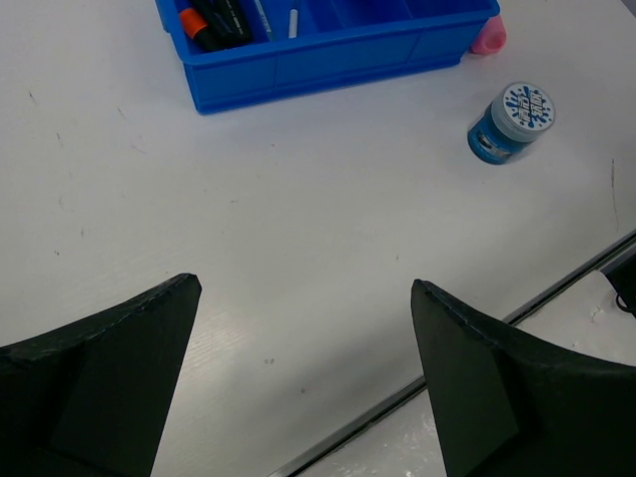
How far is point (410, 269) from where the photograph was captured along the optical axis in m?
0.408

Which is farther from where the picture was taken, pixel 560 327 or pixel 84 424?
pixel 560 327

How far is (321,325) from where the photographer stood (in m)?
0.376

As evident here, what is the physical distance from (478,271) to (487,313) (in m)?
0.045

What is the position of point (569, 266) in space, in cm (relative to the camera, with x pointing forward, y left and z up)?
(44.0, -28.5, -3.1)

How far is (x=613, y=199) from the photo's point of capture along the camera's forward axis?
0.478 meters

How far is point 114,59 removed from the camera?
42.4 centimetres

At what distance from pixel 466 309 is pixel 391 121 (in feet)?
1.264

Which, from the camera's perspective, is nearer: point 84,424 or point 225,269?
point 84,424

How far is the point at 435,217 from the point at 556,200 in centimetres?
16.0

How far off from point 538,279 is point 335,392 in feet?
0.839

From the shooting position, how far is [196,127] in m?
0.415

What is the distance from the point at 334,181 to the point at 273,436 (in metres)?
0.254

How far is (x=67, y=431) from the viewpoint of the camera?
7.4 centimetres

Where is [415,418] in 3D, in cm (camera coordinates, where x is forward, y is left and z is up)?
(36.1, -9.0, -16.7)

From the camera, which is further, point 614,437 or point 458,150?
point 458,150

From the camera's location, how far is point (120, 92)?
0.413m

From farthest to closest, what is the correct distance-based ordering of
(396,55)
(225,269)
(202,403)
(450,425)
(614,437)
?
(396,55)
(225,269)
(202,403)
(450,425)
(614,437)

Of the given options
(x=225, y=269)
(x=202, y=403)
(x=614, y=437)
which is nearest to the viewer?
(x=614, y=437)

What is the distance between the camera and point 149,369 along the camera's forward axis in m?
0.109

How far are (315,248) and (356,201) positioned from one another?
0.223 feet

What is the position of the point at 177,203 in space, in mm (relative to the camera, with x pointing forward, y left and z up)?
(388, 138, 34)

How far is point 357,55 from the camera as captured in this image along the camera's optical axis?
0.416 m
